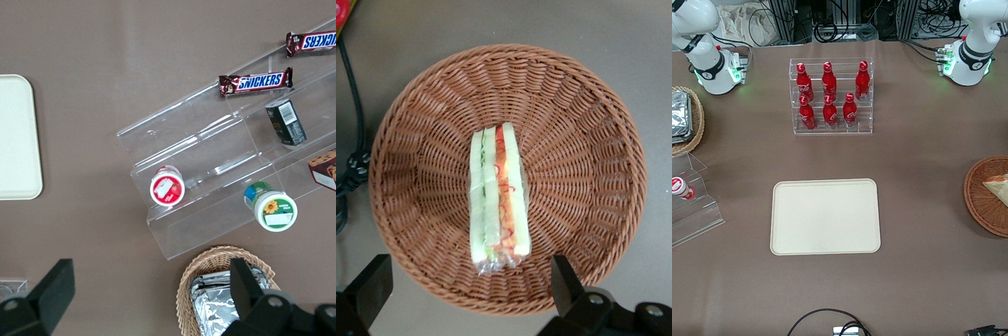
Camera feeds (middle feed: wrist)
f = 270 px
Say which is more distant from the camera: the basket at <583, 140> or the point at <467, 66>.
the basket at <583, 140>
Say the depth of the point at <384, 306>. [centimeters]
36.3 cm
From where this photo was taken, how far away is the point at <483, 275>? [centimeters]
33.0 cm
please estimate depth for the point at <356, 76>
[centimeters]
32.8 cm
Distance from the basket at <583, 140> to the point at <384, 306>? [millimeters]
342 mm
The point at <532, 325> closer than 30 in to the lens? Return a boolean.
true
